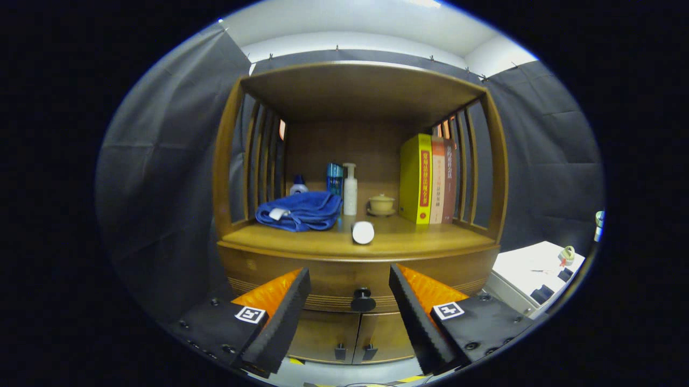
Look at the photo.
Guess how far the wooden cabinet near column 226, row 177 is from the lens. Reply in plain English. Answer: The depth is 28.1 cm.
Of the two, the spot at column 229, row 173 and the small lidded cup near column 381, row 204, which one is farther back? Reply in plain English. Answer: The small lidded cup near column 381, row 204 is the more distant one.
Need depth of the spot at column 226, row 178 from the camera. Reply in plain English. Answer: I'd estimate 28.2 cm.
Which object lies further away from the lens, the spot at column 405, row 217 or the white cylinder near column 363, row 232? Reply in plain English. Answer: the spot at column 405, row 217
